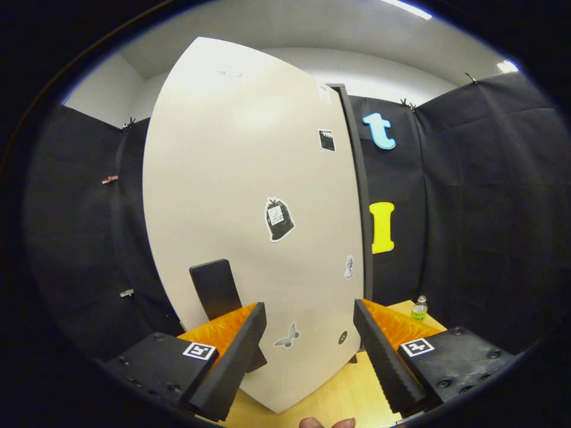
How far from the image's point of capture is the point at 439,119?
27.81 inches

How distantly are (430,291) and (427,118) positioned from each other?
1265 millimetres

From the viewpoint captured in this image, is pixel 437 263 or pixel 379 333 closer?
pixel 379 333

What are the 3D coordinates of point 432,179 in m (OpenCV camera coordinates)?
(0.844, -0.248, 0.889)

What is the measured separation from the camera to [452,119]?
605 mm

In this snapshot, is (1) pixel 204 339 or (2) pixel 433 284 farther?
(2) pixel 433 284

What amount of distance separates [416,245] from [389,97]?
1.12 metres

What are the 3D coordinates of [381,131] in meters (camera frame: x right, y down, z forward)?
(0.511, -0.532, 0.892)

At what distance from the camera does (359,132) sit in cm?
90.2

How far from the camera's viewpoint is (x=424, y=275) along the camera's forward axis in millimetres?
968

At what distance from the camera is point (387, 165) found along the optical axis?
0.92 meters

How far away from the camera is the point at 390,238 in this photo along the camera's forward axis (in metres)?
0.96

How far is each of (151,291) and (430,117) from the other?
1.86 meters

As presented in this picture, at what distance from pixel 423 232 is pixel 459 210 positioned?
1.000ft

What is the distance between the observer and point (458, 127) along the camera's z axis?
0.59 m

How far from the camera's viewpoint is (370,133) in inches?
35.55

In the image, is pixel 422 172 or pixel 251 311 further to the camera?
pixel 422 172
